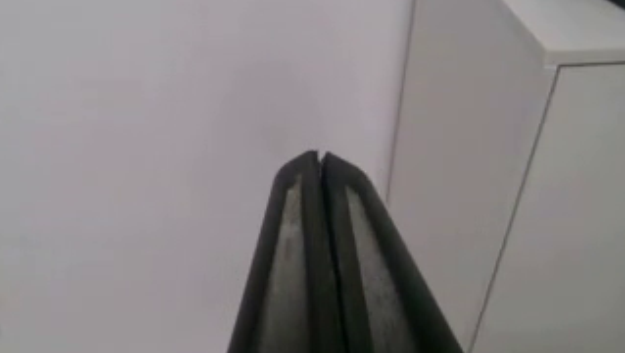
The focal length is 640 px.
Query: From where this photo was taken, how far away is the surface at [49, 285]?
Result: Looking through the camera, the surface at [49, 285] is about 69.3 cm away.
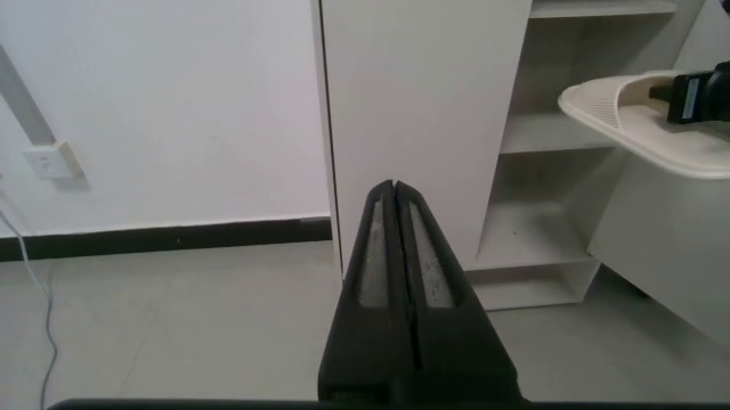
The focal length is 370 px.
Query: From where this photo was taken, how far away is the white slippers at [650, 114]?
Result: Looking through the camera, the white slippers at [650, 114] is about 31.4 cm away.
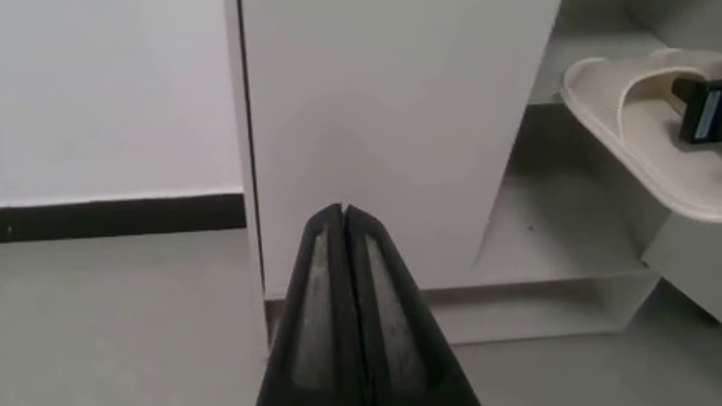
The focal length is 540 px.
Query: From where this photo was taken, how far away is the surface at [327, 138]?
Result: Looking through the camera, the surface at [327, 138] is about 40.7 cm away.
